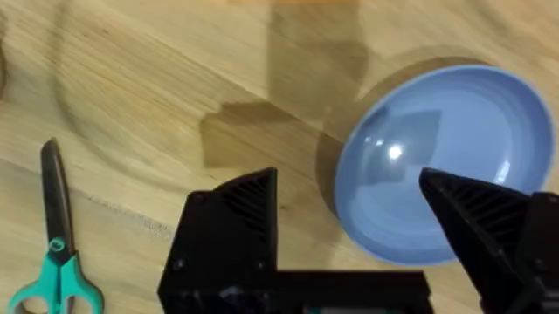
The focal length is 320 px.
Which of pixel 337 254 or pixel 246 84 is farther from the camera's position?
pixel 337 254

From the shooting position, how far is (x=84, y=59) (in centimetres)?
21.8

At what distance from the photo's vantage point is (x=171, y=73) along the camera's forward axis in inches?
8.90

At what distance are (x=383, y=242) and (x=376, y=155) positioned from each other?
0.087 meters

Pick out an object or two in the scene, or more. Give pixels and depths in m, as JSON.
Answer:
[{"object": "plate", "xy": [437, 157], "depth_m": 0.270}]

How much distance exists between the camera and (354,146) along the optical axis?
24.9 centimetres

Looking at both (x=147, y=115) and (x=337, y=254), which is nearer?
(x=147, y=115)

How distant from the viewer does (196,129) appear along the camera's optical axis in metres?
0.243

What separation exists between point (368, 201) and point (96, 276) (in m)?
0.256

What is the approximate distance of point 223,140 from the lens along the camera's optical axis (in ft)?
0.816

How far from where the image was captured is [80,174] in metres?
0.251

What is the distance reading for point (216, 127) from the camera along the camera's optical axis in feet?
0.801

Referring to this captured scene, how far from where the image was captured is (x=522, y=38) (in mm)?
238

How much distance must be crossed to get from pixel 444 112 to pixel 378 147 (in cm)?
5.8

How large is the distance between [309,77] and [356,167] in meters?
0.085

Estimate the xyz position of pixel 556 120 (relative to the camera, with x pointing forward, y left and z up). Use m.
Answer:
(0.266, -0.235, 0.033)

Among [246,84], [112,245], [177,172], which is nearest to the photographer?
[246,84]

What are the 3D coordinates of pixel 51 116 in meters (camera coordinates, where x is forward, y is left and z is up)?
(0.231, 0.164, 0.032)
